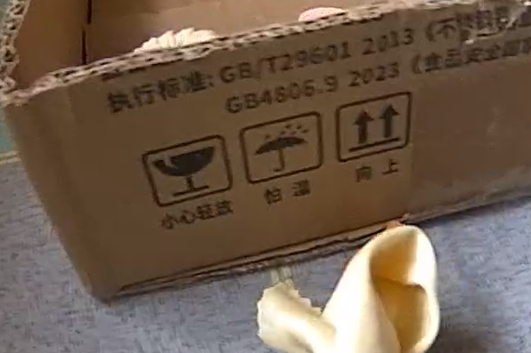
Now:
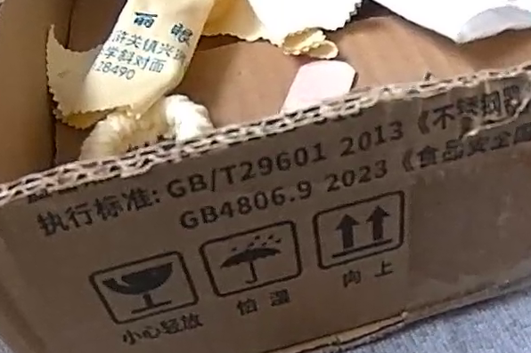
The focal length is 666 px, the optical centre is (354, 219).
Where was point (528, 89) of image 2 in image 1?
[515, 9]
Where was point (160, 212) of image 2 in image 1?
[211, 96]
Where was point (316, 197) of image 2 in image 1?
[340, 92]
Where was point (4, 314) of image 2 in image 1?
[62, 190]
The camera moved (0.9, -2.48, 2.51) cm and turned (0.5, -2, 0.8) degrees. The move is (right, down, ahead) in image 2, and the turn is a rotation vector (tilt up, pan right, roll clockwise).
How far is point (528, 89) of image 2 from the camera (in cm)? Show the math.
Match in image 1: (515, 9)
Lens distortion: too large to triangulate
Depth by eye ~ 13.0 cm
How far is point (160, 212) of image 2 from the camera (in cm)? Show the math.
Match in image 1: (211, 96)
Lens distortion: too large to triangulate
Depth by eye ~ 12.1 cm
